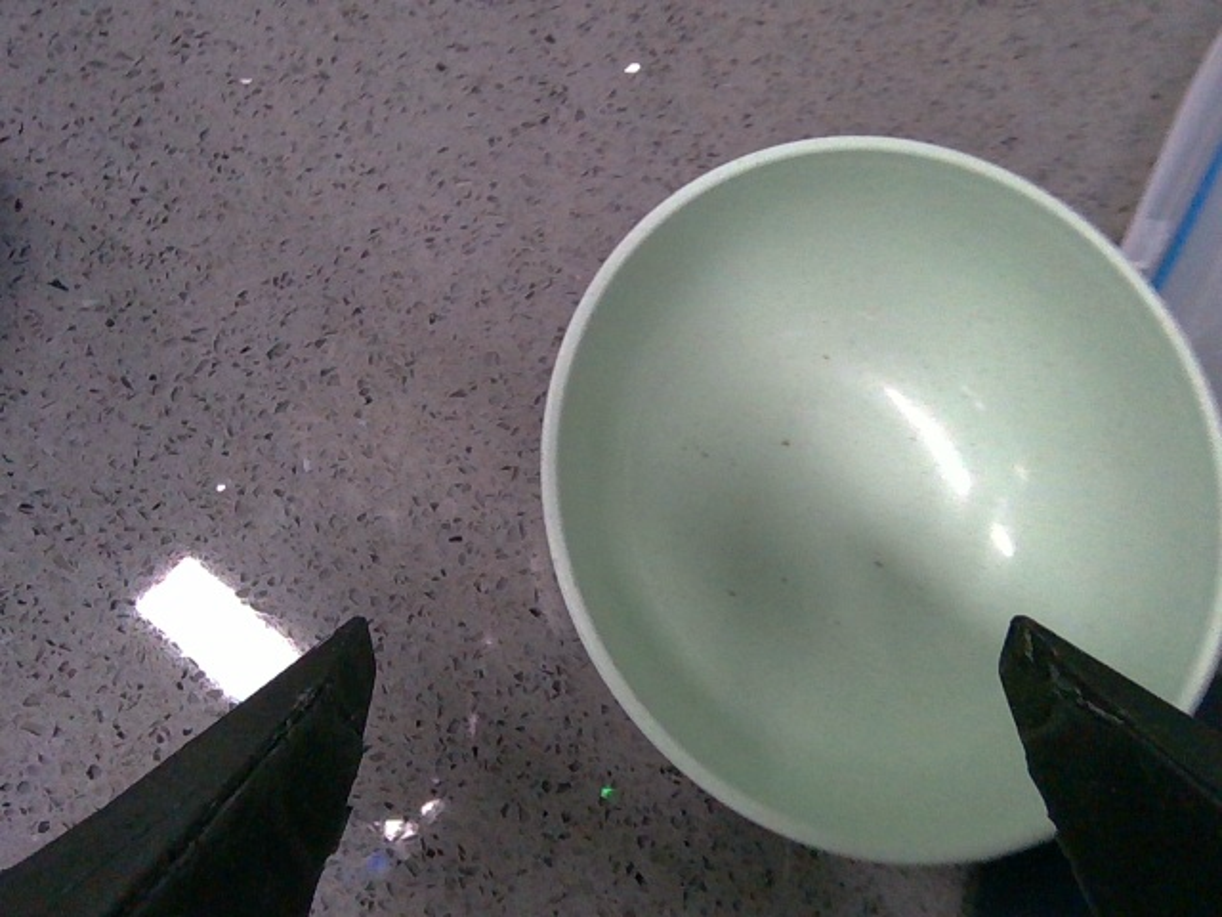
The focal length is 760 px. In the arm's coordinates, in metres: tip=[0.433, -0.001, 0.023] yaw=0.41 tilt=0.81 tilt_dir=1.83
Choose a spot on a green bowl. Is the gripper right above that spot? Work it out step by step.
Green bowl: pixel (875, 411)
Where the gripper would land: (635, 646)
Gap right in the picture ≈ 0.067 m
Gap up in the picture ≈ 0.059 m
Picture right, in the arm's axes = (cos(yaw), sin(yaw)) = (cos(0.41), sin(0.41)) = (0.917, 0.399)
Picture up, in the arm's axes = (-sin(yaw), cos(yaw)) = (-0.399, 0.917)
Move = gap right × picture right + gap up × picture up = 0.067 × (0.917, 0.399) + 0.059 × (-0.399, 0.917) = (0.038, 0.081) m
New position = tip + move = (0.433, -0.001) + (0.038, 0.081) = (0.471, 0.080) m
Length of the move = √(0.038² + 0.081²) = 0.089 m
Lined up (within 0.02 m)? 0.089 ≥ 0.02, so no
